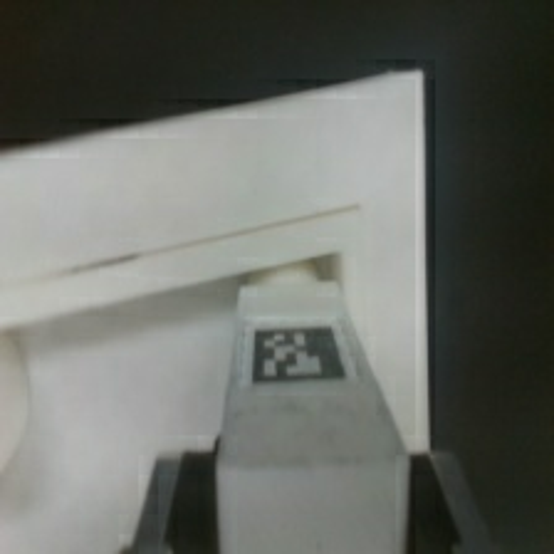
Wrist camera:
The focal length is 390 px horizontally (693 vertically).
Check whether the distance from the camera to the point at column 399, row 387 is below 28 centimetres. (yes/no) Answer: yes
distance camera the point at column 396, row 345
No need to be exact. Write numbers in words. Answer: thirteen centimetres
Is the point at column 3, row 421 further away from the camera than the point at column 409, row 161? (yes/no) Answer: yes
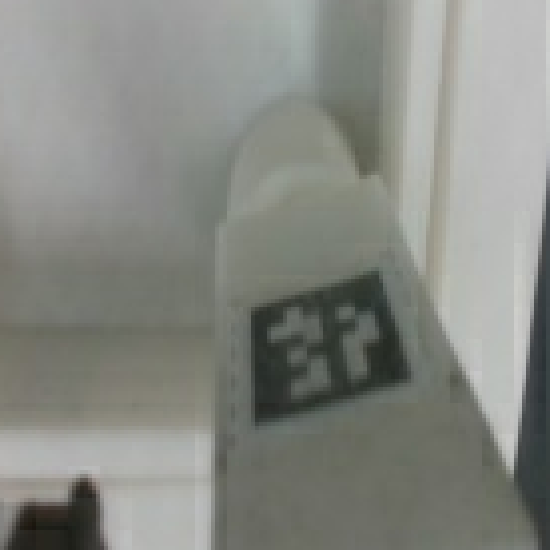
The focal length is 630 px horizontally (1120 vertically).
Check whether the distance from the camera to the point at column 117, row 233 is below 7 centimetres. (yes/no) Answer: no
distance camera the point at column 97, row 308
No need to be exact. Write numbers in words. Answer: sixteen centimetres
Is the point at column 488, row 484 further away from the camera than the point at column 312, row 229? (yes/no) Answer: no
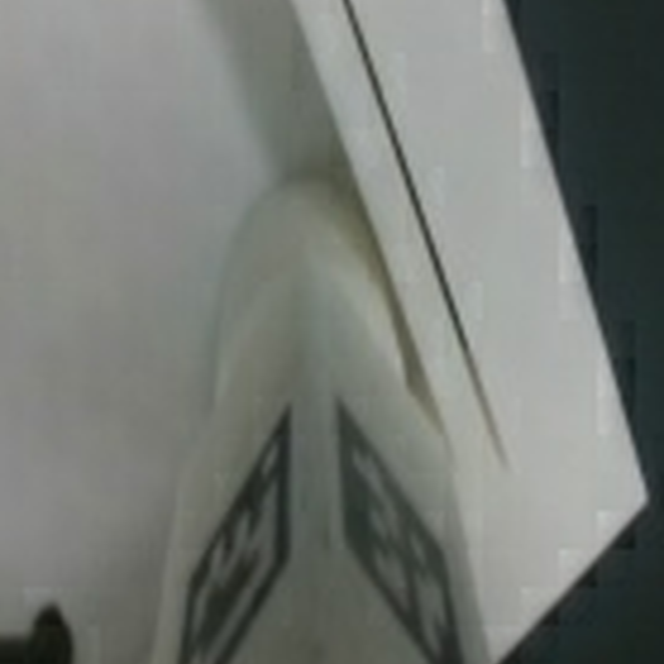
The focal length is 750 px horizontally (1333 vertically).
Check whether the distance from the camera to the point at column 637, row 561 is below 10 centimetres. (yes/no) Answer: no
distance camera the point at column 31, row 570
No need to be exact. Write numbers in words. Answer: seventeen centimetres
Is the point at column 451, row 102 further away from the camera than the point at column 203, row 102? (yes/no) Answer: no
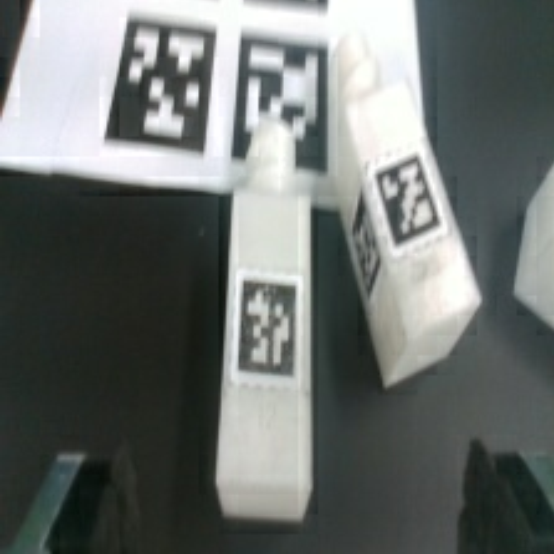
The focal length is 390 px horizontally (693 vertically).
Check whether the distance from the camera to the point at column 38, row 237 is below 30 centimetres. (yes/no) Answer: yes
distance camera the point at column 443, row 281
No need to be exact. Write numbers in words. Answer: fifteen centimetres
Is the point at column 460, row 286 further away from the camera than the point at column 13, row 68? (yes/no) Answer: no
